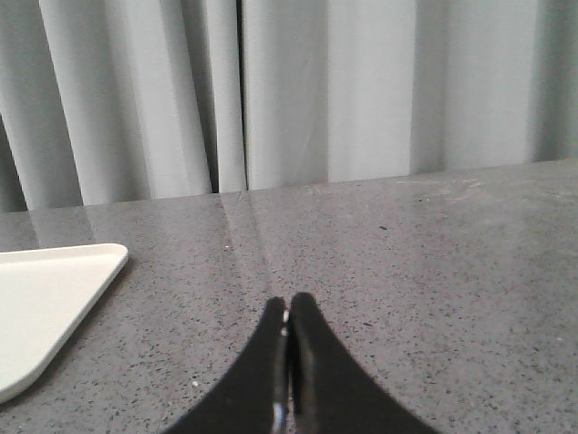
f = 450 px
How far is the plate at column 43, row 290 from where the picture was taken? Round it. roughly 0.40 metres
How much distance separates the camera from the spot at pixel column 242, row 61? Round it. roughly 0.60 metres
Give me the difference in range between the spot at pixel column 525, row 138 and the spot at pixel column 158, row 261, the first being farther. Round it. roughly 0.20 metres
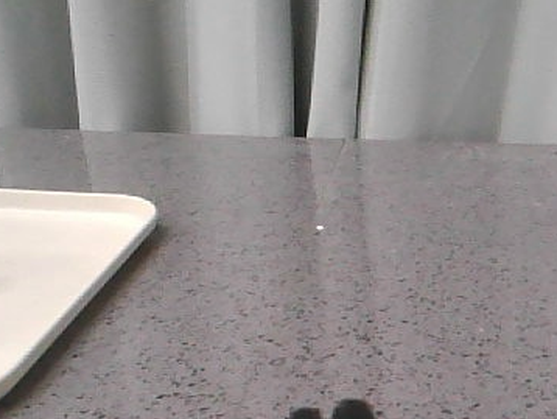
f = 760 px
How far is the spot at pixel column 385, row 223 from where the picture was taken? Round it. roughly 0.46 metres
How much distance separates the camera from the spot at pixel column 161, row 63? Round it. roughly 0.69 metres
